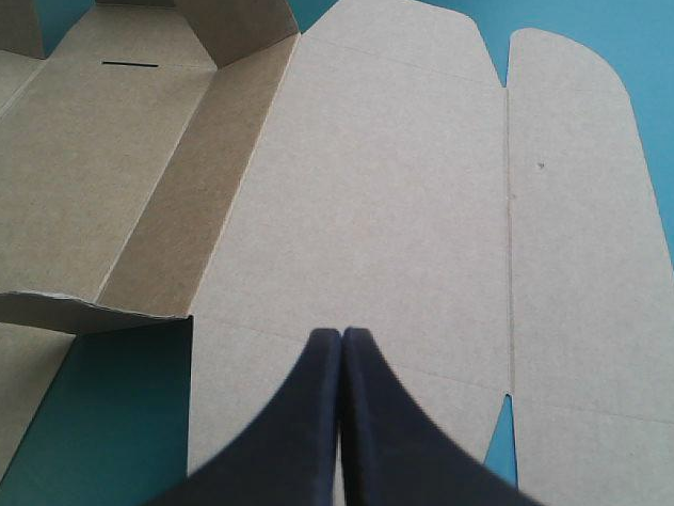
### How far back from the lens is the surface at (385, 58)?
48.0 centimetres

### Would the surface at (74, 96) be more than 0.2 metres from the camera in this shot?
yes

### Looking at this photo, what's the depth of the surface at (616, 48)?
47.4 centimetres

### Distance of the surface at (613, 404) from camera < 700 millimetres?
yes

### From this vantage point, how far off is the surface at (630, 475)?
27.3 centimetres

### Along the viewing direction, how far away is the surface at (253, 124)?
38.4 centimetres

